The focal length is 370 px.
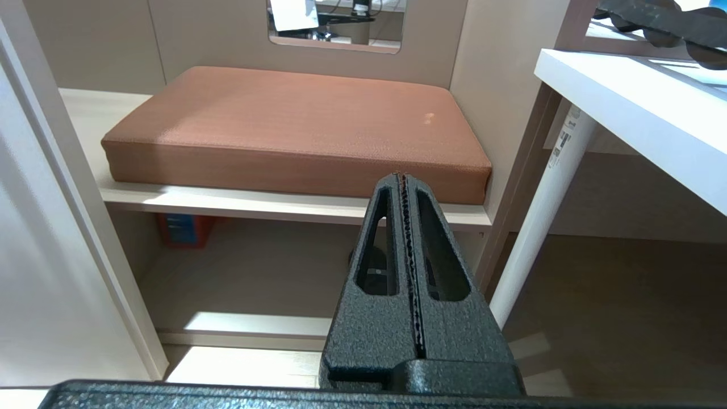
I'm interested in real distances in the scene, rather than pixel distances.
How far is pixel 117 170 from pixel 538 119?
0.697 meters

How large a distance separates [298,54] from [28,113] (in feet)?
2.008

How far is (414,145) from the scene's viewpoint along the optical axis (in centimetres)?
66.5

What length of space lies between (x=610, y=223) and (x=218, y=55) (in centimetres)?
137.7

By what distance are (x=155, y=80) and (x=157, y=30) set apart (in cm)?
12.9

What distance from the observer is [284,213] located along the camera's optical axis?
62.6 cm

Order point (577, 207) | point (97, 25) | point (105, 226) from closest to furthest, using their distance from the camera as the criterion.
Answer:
point (105, 226), point (97, 25), point (577, 207)

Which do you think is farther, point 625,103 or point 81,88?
point 81,88

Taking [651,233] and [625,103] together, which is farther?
[651,233]

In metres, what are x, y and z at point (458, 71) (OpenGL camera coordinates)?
(0.239, 0.342, -0.902)

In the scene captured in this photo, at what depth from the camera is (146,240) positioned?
90.2cm

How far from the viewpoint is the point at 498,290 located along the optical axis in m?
0.643

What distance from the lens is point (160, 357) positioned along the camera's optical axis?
0.762m

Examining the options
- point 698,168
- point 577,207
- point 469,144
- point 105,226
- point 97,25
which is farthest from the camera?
point 577,207

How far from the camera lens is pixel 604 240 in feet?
4.118

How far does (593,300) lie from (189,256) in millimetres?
1148

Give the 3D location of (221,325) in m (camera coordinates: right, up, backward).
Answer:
(-0.322, -0.266, -0.830)

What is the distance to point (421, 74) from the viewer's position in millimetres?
961

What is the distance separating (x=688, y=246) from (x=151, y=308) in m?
1.724

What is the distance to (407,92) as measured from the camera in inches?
35.44

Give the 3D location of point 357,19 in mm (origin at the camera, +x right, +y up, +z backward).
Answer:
(-13, 482, -921)

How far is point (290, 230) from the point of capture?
3.540 ft

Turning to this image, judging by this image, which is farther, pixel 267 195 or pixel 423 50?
pixel 423 50
